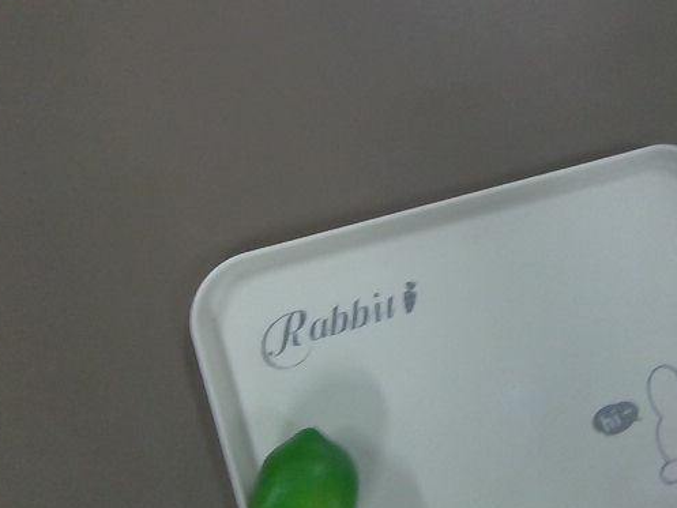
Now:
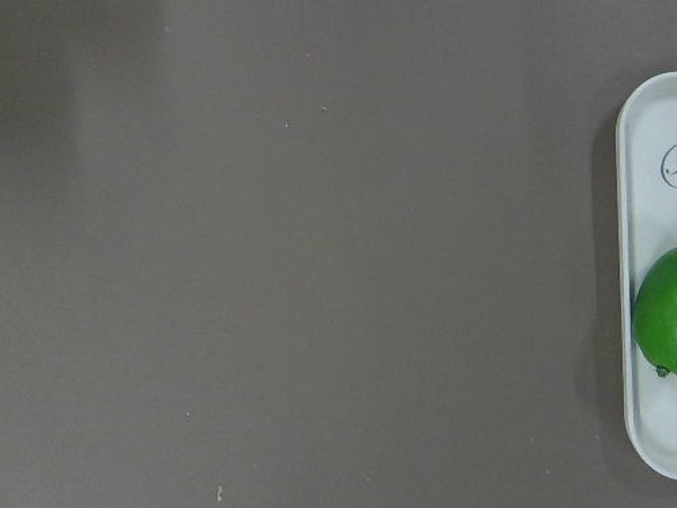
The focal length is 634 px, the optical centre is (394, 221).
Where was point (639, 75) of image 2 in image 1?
[211, 261]
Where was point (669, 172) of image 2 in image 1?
[273, 354]
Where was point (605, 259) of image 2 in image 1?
[222, 469]
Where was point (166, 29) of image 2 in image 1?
out of view
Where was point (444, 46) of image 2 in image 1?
out of view
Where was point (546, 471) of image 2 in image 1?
out of view
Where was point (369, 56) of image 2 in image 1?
out of view
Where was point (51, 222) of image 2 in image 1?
out of view
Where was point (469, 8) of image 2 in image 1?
[9, 242]
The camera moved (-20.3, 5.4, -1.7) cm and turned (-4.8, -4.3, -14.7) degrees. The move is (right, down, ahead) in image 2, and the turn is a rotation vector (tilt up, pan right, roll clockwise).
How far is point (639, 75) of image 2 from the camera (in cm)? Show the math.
Same point in image 1: (211, 261)
Lens distortion: small
With the camera's turn undone = (211, 261) rotated by (4.8, 4.3, 14.7) degrees = (264, 167)
Parallax in x = 264 − 639 = -375 px
Pixels from centre = 264 − 394 = -130 px
Depth = (focal length × move right − pixels from centre × move ahead) / parallax = (634 × (-20.3) − (-130) × (-1.7)) / (-375) = (-12870.2 − 221) / (-375) = -13091.2 / (-375) = 34.9 cm
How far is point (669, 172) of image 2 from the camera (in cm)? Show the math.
Same point in image 1: (273, 354)
Lens distortion: small
With the camera's turn undone = (273, 354) rotated by (4.8, 4.3, 14.7) degrees = (300, 271)
Parallax in x = 300 − 669 = -369 px
Pixels from centre = 300 − 394 = -94 px
Depth = (focal length × move right − pixels from centre × move ahead) / parallax = (634 × (-20.3) − (-94) × (-1.7)) / (-369) = (-12870.2 − 159.8) / (-369) = -13030 / (-369) = 35.3 cm
